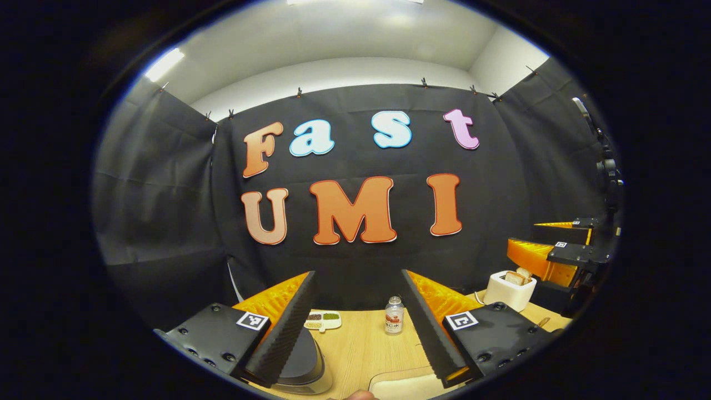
The picture puts the small bottle located at x=393, y=321 at a depth of 0.438 metres.
The spot at x=368, y=119 lies at roughly 0.830 metres from the camera.
The distance between the lens and the spot at x=457, y=301 is 0.081 metres.
From where the picture was taken, the spot at x=266, y=300 is about 0.088 metres away.
Of the spot at x=226, y=124 and the spot at x=487, y=113, the one in front from the camera's view is the spot at x=487, y=113.
Along the camera's viewing axis, the spot at x=446, y=275 is 0.684 metres out.
Seen from the camera, the spot at x=300, y=76 lies at a depth of 1.007 metres.
The distance separating the spot at x=368, y=119 and the small bottle located at x=393, y=321 is roughly 1.001 metres.
